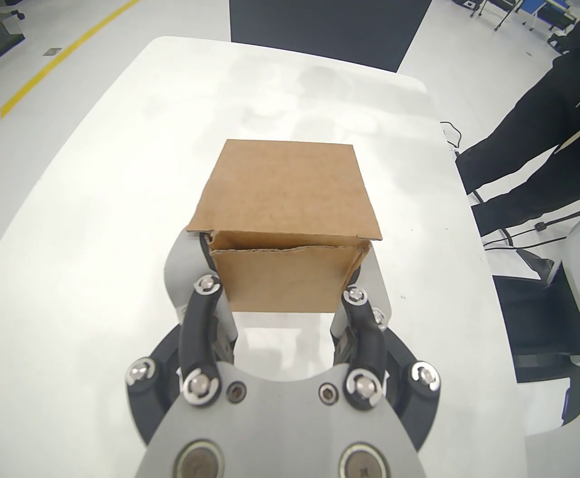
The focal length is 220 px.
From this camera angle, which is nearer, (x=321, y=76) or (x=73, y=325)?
(x=73, y=325)

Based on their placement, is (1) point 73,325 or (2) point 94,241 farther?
(2) point 94,241

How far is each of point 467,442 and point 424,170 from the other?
340 millimetres

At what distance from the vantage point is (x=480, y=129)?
1.682m

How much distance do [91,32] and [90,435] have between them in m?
2.882

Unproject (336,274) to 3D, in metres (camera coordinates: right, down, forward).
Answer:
(0.028, 0.017, 0.112)

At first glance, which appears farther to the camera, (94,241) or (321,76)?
(321,76)

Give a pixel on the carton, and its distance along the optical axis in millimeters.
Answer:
(285, 199), 103 millimeters

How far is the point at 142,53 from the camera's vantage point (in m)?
0.391

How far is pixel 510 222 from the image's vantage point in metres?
0.846

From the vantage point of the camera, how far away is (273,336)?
0.680ft

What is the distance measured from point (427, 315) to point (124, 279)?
32.3 cm

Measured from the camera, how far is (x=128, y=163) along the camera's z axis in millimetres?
277

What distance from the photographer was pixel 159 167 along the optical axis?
0.916 ft

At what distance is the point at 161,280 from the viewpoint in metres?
0.220

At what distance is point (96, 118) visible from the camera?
305 mm

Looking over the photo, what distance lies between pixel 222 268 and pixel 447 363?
0.244 meters

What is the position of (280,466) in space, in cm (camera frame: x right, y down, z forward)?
(-0.1, 5.0, 4.5)
